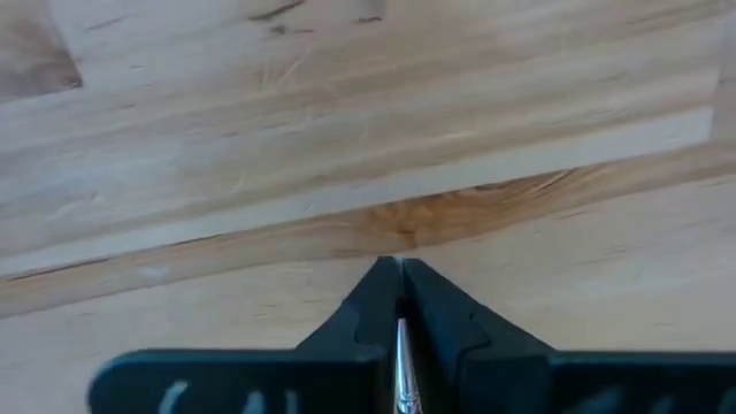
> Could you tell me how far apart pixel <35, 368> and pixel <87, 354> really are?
2 cm or so.
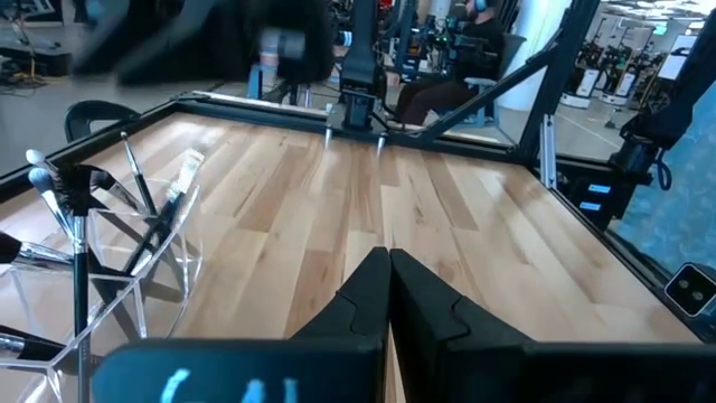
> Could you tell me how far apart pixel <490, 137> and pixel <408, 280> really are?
83 cm or so.
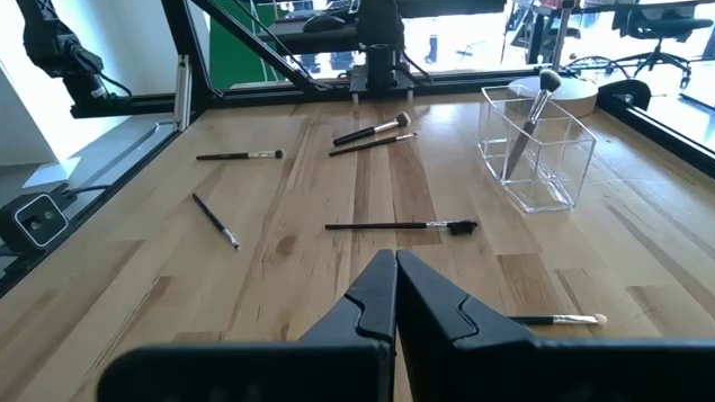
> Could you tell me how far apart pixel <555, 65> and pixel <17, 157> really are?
330 cm or so.
